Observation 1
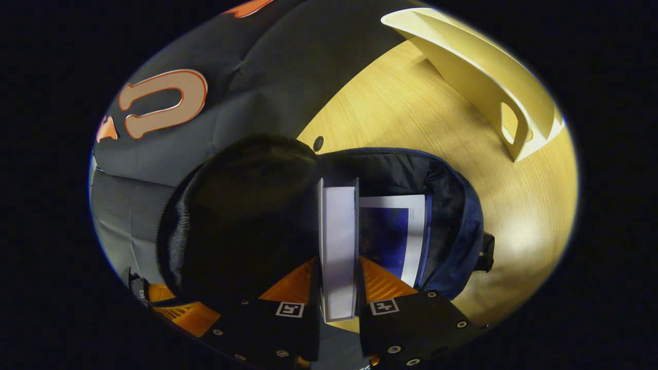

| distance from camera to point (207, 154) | 42.6 cm. |
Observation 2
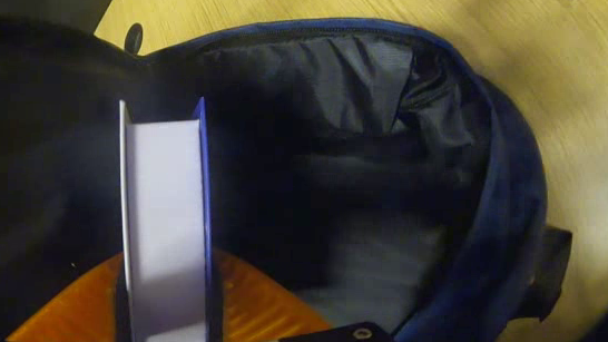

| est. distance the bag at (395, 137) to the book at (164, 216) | 13.8 cm. |
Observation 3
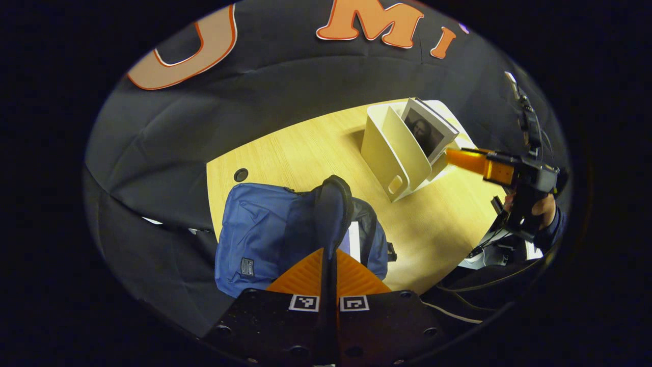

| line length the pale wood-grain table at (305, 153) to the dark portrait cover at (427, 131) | 39.4 cm. |
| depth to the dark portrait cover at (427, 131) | 34.8 cm. |
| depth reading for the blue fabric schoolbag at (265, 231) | 32.0 cm. |
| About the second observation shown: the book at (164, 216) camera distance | 12.7 cm. |
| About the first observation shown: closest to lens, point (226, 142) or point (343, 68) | Point (343, 68). |
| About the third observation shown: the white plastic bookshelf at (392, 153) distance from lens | 35.6 cm. |
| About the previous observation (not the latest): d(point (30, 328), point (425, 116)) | 20.6 cm. |
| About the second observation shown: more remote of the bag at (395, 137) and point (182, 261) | The bag at (395, 137). |
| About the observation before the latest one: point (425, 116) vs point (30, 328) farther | Point (425, 116). |
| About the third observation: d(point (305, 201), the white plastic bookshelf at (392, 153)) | 24.0 cm. |
